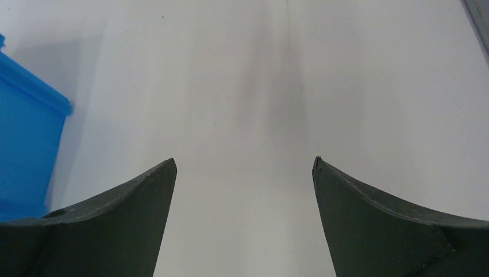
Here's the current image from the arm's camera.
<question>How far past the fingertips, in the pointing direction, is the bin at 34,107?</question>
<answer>0.133 m</answer>
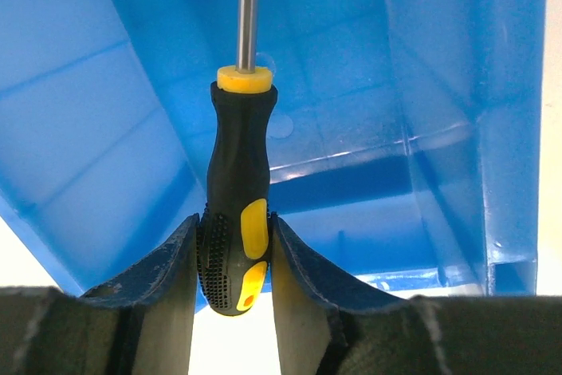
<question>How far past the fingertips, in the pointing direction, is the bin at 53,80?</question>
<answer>0.037 m</answer>
